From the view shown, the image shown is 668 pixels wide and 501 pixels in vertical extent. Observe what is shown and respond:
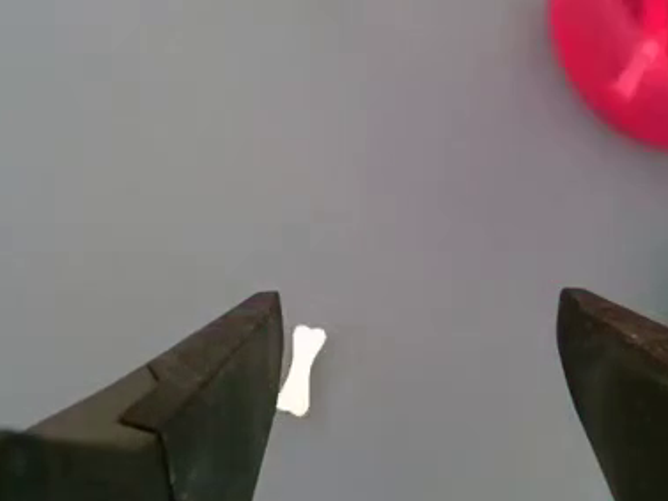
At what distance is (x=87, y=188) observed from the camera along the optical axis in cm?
17.5

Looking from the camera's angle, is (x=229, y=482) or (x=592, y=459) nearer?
(x=229, y=482)

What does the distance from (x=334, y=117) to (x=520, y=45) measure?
0.265 ft

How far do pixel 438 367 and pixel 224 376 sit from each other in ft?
0.368

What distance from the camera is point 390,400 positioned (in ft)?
0.566

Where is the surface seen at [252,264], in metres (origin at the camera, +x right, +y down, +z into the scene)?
(-0.024, 0.004, 0.177)

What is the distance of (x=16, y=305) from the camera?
0.164m

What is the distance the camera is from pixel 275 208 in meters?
0.182

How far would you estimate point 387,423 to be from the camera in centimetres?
17.1

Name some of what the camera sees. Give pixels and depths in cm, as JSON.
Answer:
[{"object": "white bone", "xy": [300, 370], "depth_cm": 16.8}]

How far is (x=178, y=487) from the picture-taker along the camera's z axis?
65mm

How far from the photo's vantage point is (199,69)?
0.191 metres

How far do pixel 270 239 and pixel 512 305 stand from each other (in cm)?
8.1

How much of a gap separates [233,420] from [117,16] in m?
0.160

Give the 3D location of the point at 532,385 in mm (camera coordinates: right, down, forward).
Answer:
(63, 43, 180)

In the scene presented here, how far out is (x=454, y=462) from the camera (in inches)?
6.73

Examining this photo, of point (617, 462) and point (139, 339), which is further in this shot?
point (139, 339)
